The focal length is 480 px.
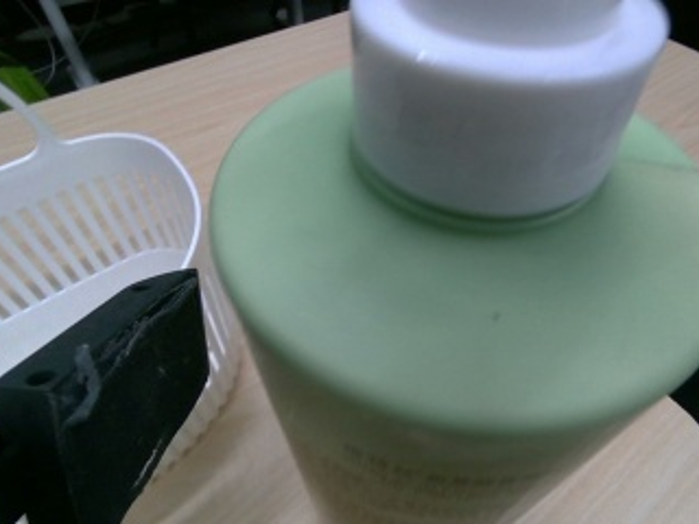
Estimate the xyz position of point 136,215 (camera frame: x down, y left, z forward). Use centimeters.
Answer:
(-2.3, 10.5, 24.7)

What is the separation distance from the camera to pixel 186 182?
19.0 centimetres

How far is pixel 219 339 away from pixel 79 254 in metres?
0.09

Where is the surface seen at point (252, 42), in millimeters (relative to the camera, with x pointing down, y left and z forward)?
(-223, 97, 492)

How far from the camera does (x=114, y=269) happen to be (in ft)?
0.86

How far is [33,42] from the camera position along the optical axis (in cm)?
174.9

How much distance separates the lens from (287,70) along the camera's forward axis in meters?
0.45

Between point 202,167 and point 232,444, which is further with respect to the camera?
point 202,167

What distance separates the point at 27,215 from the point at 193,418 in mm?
114

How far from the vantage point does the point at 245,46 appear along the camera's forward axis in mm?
485

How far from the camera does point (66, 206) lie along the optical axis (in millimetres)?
226

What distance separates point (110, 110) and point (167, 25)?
1590mm

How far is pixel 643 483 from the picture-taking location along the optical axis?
20.7 cm

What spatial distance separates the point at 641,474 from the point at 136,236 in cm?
27.6

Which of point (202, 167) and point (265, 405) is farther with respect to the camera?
point (202, 167)

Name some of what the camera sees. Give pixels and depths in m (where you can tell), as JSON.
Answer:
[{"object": "bottle", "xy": [468, 328]}, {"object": "white collar", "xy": [501, 99]}, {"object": "basket", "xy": [64, 230], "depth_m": 0.233}]

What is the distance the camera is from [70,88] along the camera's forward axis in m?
1.57

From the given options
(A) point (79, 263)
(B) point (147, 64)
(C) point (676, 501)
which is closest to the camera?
(C) point (676, 501)
